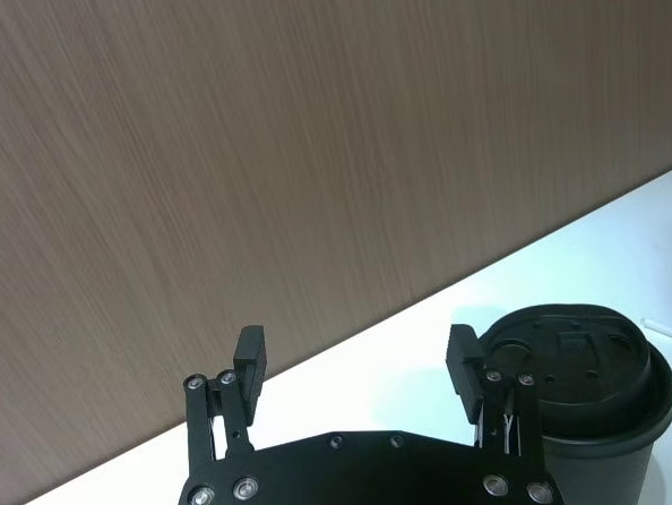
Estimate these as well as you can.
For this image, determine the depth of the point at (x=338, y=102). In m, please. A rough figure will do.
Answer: About 0.37 m.
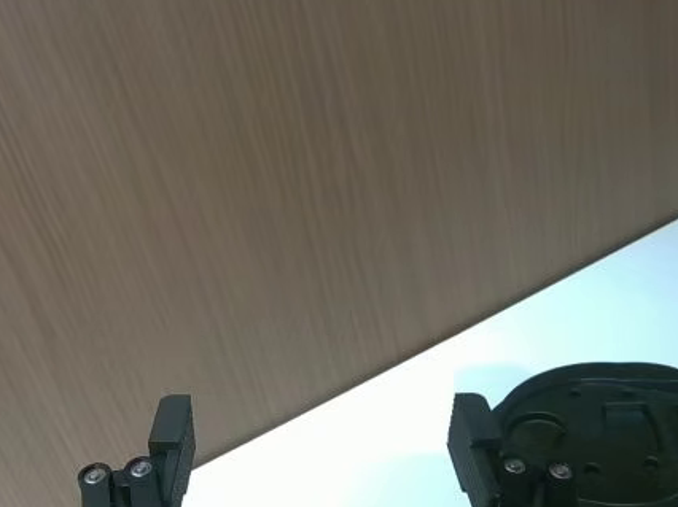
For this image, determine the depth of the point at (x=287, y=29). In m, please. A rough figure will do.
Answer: About 0.36 m.
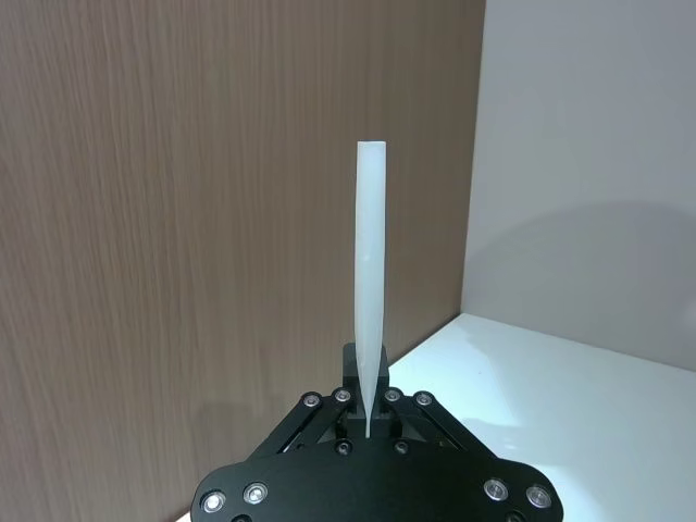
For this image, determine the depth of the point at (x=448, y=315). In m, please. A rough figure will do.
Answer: About 0.78 m.
